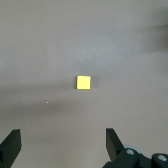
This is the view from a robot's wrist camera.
Query: Grasp planning: width of the yellow block @ column 83, row 82? A rough figure will do.
Result: 51 mm
